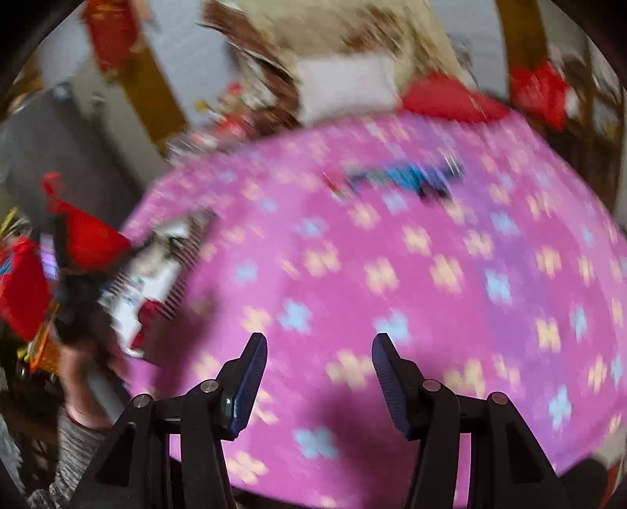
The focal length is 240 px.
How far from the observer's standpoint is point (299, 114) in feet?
2.749

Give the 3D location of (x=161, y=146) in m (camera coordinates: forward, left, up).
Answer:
(1.157, 1.003, 0.854)

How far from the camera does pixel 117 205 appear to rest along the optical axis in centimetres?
107.4

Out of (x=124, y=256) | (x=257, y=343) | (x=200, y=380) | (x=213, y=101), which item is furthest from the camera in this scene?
(x=213, y=101)

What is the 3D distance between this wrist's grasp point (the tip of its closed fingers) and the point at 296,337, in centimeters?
14.5

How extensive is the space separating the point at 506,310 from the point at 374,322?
15.9 centimetres

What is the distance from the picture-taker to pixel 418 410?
0.067 metres

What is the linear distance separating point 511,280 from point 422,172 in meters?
0.235

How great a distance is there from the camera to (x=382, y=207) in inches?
14.30

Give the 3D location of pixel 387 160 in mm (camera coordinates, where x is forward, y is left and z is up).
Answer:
(450, -150, 246)

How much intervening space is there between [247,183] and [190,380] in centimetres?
46.8

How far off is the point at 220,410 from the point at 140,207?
0.941 meters

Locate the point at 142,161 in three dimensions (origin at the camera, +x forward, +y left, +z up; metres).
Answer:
(1.252, 1.241, 0.837)

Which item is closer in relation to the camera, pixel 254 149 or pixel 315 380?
pixel 315 380

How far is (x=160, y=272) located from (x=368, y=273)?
1.352 ft

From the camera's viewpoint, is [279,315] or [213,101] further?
[213,101]

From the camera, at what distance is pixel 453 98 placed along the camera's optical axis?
1.679ft

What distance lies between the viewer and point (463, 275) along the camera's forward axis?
25.4 cm

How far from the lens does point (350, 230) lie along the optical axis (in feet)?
1.146

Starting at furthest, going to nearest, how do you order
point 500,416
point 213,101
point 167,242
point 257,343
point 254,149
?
point 213,101
point 254,149
point 167,242
point 257,343
point 500,416

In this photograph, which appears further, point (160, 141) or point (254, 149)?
point (160, 141)

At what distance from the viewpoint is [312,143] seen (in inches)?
23.92

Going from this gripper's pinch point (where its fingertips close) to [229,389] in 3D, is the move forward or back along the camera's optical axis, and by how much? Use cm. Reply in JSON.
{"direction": "back", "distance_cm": 5.3}

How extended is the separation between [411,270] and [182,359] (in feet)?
1.081

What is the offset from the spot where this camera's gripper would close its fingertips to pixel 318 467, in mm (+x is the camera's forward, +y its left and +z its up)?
(47, -2, -142)

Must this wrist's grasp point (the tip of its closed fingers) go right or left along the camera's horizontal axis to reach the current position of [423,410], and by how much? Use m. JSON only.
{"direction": "right", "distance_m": 0.035}

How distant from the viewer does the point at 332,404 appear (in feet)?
0.698
